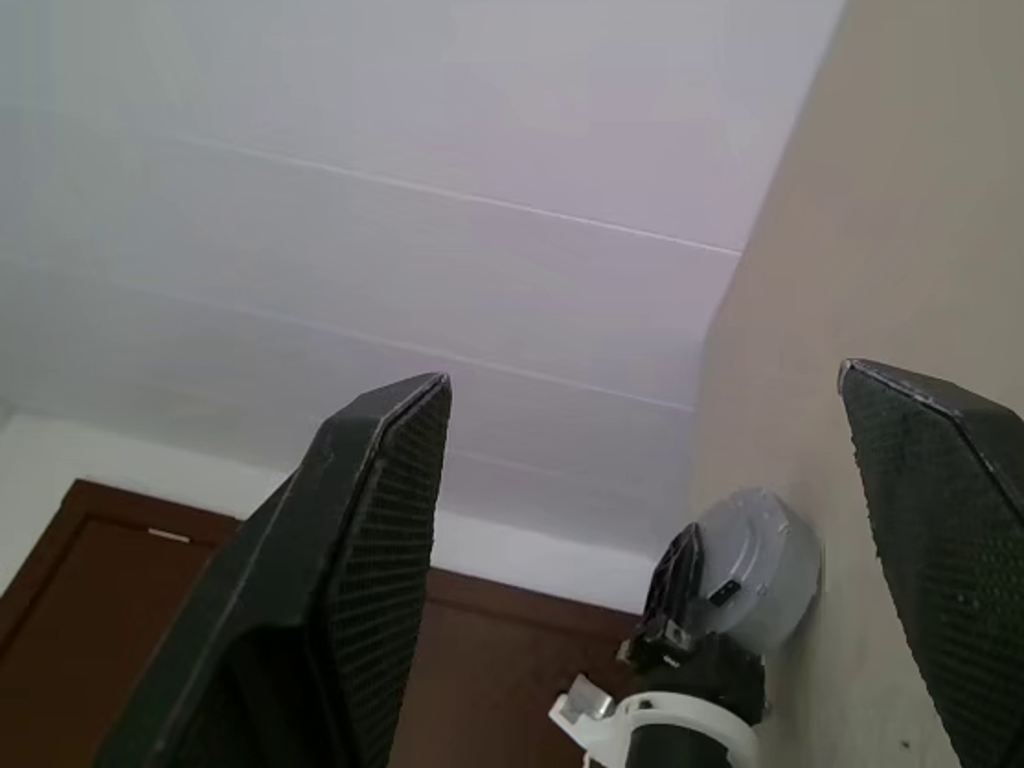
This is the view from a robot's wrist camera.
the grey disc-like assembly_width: 2.1 inches
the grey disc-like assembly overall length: 3.1 inches
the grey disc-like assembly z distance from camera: 13.7 inches
